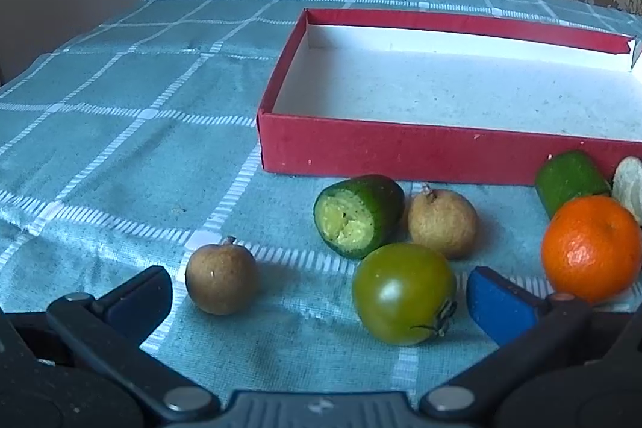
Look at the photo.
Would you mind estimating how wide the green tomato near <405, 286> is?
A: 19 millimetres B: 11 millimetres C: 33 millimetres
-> C
